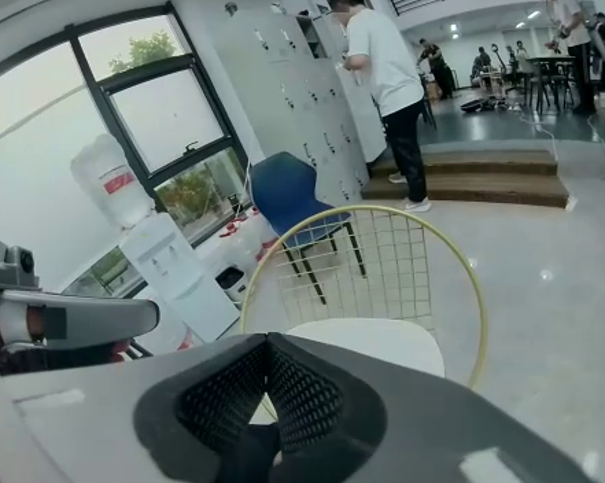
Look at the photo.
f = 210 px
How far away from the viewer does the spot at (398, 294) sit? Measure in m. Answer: 1.107 m
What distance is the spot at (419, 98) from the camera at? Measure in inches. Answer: 45.0 in
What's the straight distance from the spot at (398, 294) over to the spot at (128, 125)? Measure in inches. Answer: 83.9 in
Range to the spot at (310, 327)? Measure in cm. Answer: 56.2 cm
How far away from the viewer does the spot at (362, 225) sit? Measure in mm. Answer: 1736 mm
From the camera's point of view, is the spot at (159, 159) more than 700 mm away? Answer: yes
